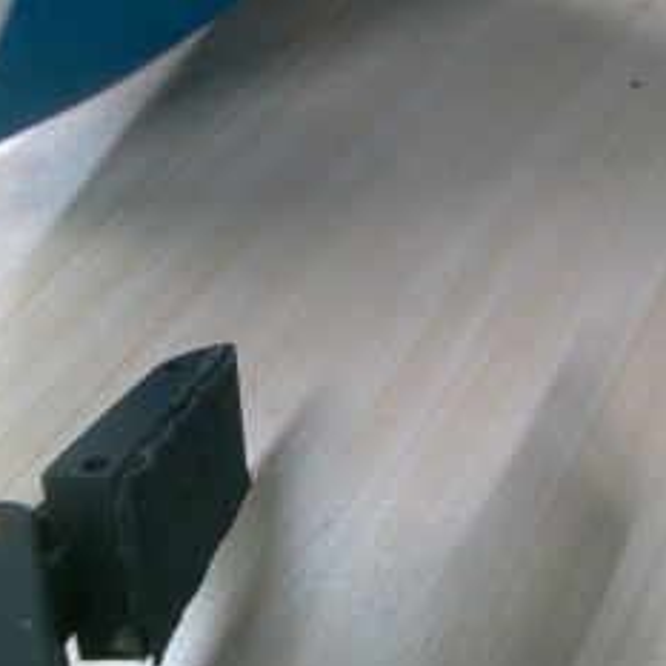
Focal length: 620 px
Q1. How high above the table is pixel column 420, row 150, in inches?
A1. Roughly 0.0 inches.

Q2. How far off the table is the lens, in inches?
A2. Roughly 4.6 inches.

